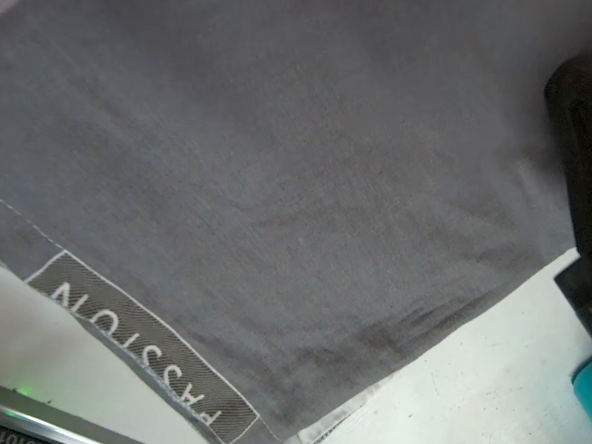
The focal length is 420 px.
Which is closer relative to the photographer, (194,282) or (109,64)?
(109,64)

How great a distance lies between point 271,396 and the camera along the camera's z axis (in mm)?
207

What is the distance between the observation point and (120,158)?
0.152 meters

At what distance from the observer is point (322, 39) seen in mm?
144

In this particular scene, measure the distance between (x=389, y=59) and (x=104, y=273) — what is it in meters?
0.130

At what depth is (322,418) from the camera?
0.248 metres

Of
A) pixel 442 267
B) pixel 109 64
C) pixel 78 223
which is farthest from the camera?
pixel 442 267

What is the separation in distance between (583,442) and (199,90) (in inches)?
16.66

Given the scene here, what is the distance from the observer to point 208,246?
17.4cm

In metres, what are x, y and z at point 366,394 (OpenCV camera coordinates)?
(0.045, 0.100, 0.248)

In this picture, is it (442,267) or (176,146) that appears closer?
(176,146)

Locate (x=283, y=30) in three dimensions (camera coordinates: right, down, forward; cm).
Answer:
(-0.3, -5.8, 14.0)

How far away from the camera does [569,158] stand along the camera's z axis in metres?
0.158

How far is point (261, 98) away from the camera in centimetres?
14.8

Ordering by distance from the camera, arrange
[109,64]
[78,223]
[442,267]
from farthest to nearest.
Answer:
1. [442,267]
2. [78,223]
3. [109,64]

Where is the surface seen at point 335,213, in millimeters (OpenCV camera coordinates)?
(17, -3, 172)

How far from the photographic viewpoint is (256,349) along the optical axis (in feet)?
0.655

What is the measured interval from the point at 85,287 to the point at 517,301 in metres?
0.231

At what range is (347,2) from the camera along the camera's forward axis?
140mm

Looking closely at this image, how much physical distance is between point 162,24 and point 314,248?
91 mm

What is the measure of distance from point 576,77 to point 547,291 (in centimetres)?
14.0

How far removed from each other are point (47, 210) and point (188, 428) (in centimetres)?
13.4

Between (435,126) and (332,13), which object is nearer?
(332,13)
